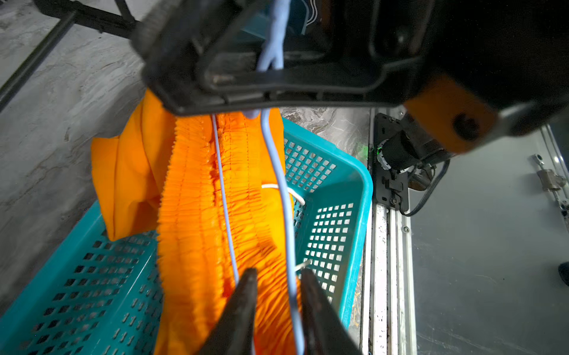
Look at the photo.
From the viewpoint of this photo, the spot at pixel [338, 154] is 0.26 m away.
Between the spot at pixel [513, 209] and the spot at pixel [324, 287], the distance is 0.63 m.
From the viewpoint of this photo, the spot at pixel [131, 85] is 0.34 m away.
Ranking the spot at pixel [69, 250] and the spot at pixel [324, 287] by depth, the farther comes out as the spot at pixel [69, 250].
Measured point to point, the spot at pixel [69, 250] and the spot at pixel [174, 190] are 0.10 m apart.
